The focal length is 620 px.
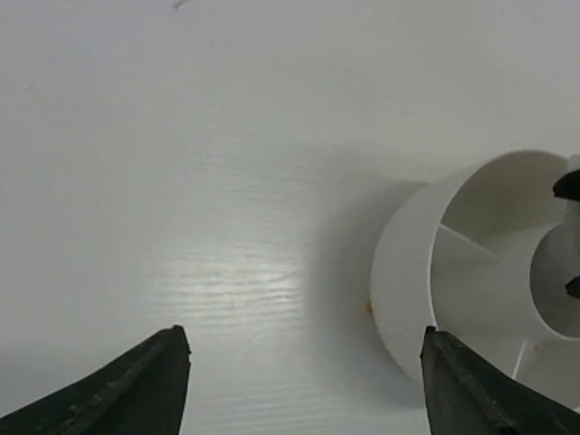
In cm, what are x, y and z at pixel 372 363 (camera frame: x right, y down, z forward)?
(5.3, 9.4, 38.9)

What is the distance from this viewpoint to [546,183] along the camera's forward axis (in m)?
0.35

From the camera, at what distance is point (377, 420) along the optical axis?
0.38 meters

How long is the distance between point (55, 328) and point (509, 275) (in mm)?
241

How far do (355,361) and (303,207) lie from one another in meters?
0.10

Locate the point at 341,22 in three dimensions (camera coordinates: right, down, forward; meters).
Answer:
(0.035, -0.128, 0.418)

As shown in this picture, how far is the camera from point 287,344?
37.3 cm

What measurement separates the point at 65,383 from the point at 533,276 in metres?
0.25

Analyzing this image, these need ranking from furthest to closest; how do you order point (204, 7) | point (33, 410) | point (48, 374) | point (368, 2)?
point (368, 2), point (204, 7), point (48, 374), point (33, 410)

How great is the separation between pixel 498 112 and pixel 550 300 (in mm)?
184

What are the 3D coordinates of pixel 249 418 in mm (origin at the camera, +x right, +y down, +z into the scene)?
(-24, 119, 360)

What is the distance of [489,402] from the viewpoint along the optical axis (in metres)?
0.09

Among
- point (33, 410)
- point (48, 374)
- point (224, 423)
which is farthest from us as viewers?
point (224, 423)

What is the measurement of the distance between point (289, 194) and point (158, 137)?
0.09m

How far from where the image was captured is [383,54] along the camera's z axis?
1.394 ft

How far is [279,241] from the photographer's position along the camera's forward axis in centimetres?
38.2

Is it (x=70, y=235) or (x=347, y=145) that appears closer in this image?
(x=70, y=235)

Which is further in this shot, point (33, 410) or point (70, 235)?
point (70, 235)

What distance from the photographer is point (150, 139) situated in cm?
36.7

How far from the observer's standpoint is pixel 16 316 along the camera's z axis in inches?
13.01

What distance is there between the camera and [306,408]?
0.37m

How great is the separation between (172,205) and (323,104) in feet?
0.39

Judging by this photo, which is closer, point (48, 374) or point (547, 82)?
point (48, 374)
